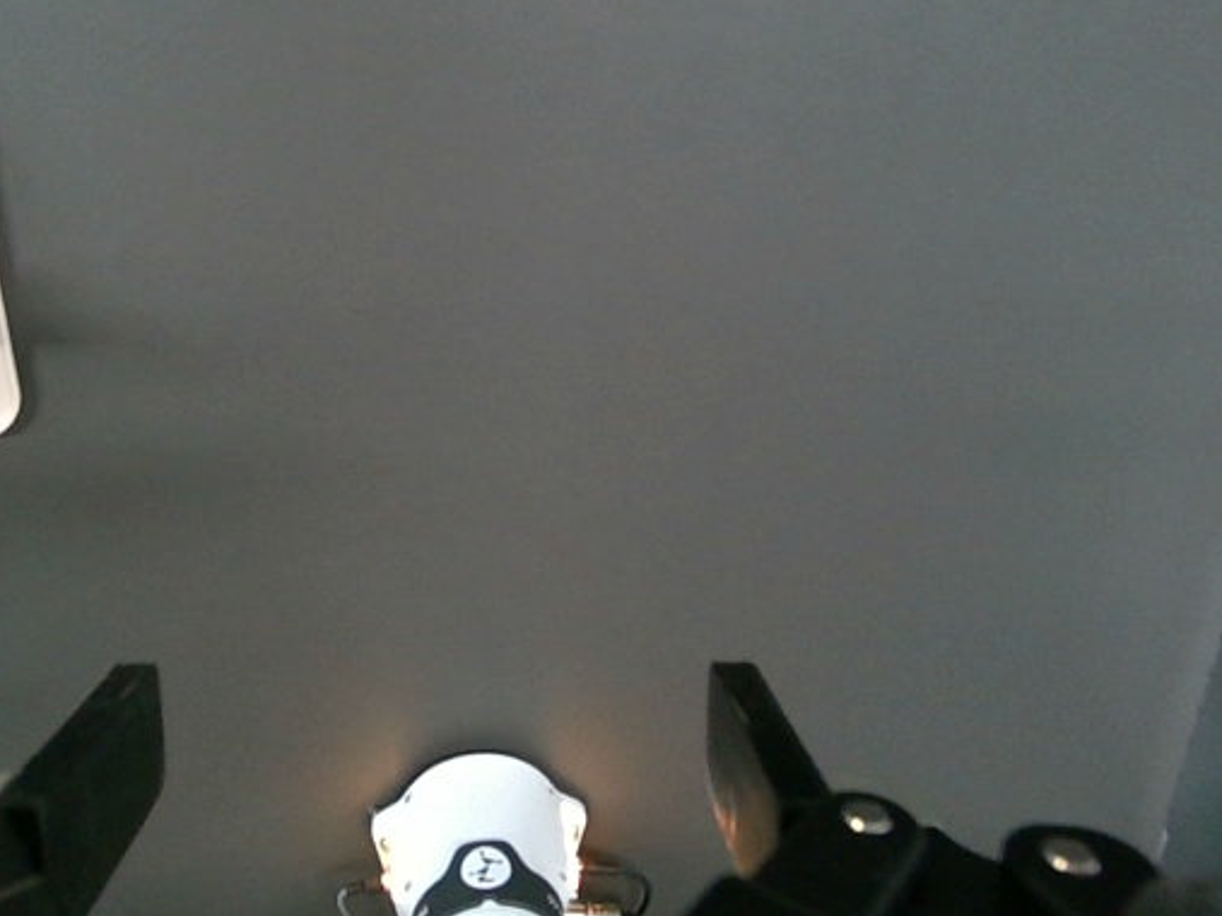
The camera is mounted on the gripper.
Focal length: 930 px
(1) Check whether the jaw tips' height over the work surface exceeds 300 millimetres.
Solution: yep
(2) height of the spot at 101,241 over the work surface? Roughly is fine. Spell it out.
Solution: zero millimetres
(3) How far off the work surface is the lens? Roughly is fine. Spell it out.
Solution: six hundred fifty-three millimetres
